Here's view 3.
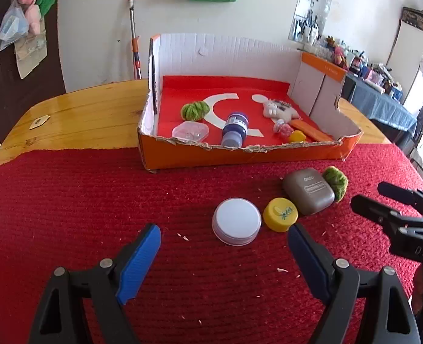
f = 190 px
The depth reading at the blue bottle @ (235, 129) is 0.19 m.
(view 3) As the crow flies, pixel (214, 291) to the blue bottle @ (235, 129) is 0.15 m.
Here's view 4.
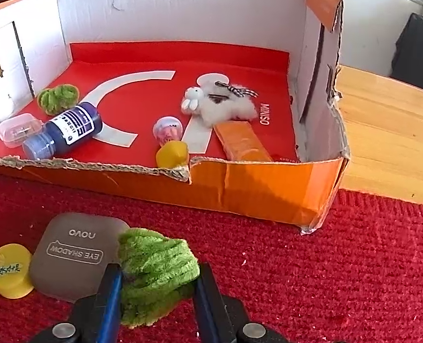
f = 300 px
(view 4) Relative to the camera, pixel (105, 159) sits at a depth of 0.20 m.
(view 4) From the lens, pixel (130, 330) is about 0.12 m away.
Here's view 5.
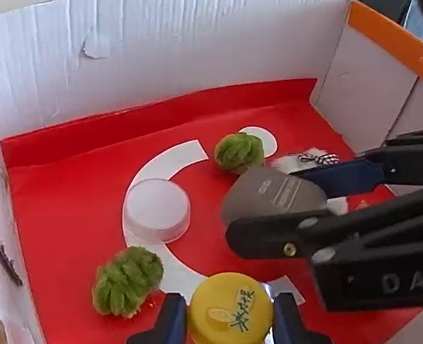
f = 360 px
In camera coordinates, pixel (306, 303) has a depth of 0.18 m.
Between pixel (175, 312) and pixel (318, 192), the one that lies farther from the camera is pixel (318, 192).
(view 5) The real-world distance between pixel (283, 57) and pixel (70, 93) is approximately 0.16 m.
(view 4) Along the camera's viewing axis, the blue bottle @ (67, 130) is 0.18 m out.
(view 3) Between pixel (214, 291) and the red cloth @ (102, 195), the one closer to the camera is pixel (214, 291).
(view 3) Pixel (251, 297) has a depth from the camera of 0.11 m.
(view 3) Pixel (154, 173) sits 0.18 m from the camera.
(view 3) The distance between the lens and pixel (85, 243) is 0.12 m.
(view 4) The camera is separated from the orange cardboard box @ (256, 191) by 0.14 m.
